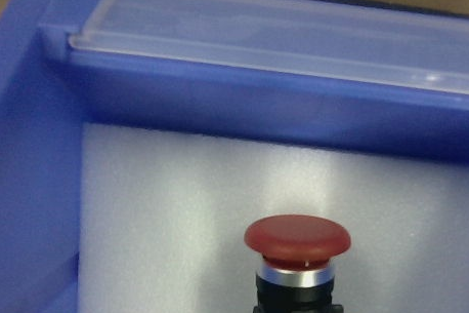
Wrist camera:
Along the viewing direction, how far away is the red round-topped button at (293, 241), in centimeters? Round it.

The depth is 16 cm.

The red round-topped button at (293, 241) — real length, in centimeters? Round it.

It's 4 cm long.

